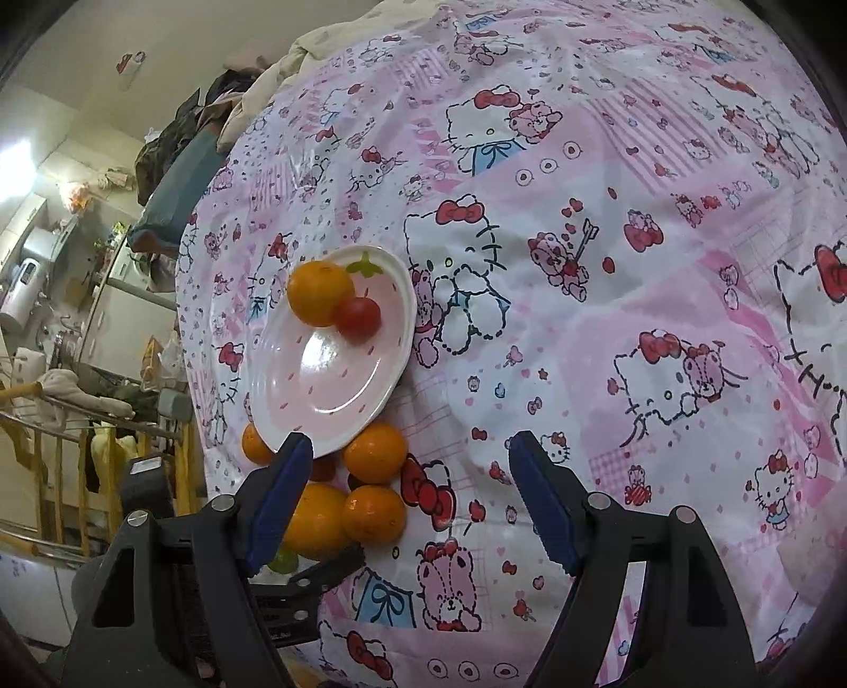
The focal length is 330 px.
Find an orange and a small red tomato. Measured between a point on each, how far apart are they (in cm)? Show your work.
Orange: at (318, 285), depth ≈ 26.6 cm
Small red tomato: at (357, 316), depth ≈ 26.2 cm
Gap in the image plane ≈ 4.4 cm
Depth gap = 26.6 - 26.2 = 0.4 cm
Total distance = √(gap in the image plane² + depth gap²) = √(4.4² + 0.4²) = 4.4 cm
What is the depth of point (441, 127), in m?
0.295
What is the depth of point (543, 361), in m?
0.180
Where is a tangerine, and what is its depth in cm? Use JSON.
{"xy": [375, 509], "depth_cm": 18.8}
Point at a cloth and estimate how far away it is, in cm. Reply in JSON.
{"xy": [630, 290], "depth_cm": 16.4}
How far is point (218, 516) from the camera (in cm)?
6.5
